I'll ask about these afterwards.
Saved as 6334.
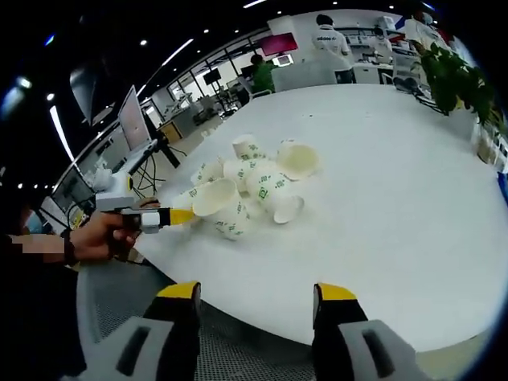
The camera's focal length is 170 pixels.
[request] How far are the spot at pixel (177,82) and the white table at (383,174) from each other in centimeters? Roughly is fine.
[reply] 633
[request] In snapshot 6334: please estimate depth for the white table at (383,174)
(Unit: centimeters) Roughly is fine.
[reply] 24
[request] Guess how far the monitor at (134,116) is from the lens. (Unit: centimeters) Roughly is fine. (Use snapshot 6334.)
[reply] 47
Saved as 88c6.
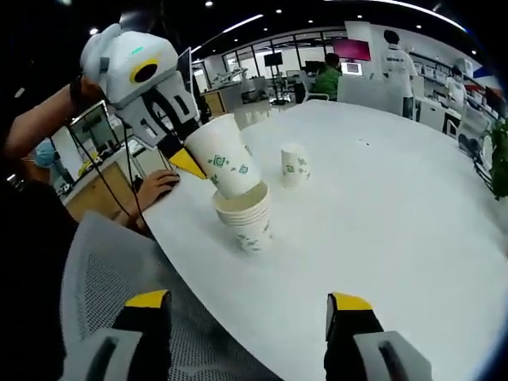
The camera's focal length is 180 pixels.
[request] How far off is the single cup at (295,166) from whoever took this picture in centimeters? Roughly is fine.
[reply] 35
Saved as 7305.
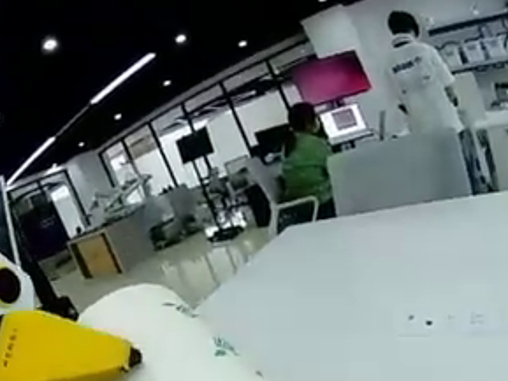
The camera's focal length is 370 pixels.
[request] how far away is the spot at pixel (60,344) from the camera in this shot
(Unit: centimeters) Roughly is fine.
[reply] 9
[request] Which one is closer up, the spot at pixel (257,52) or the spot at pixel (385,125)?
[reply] spot at pixel (385,125)
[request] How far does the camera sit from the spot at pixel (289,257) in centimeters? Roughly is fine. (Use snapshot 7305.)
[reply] 94
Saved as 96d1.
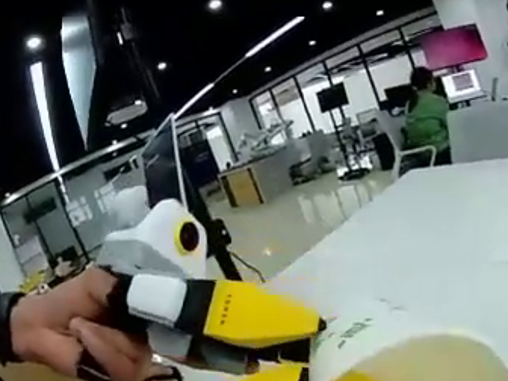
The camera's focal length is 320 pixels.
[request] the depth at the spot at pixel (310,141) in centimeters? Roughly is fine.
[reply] 544
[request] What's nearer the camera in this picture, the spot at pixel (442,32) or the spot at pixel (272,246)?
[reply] spot at pixel (442,32)
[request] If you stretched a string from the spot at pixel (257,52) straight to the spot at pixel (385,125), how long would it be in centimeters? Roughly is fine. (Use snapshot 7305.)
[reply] 209
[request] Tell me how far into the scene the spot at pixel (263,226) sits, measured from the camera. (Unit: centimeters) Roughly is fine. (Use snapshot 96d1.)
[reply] 380
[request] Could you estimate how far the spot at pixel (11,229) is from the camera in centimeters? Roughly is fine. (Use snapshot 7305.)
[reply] 44
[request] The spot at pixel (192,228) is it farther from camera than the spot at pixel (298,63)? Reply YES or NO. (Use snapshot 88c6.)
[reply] NO
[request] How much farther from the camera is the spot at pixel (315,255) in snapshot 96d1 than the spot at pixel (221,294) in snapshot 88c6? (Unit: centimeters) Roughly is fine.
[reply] 50
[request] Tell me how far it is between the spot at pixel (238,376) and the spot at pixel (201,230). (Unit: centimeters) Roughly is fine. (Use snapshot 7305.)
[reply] 529
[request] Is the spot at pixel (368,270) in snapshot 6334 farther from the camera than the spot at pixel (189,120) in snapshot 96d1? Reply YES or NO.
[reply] NO
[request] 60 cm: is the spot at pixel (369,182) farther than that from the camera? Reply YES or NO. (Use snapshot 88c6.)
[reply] NO
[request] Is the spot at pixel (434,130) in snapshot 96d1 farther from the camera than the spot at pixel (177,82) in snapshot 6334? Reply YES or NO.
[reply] NO
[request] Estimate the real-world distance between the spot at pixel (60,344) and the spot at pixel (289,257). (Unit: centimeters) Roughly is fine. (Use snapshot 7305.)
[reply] 87
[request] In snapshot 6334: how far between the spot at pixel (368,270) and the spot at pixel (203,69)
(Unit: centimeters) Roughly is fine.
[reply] 582
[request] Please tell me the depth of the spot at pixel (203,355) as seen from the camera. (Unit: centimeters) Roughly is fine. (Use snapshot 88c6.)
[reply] 15
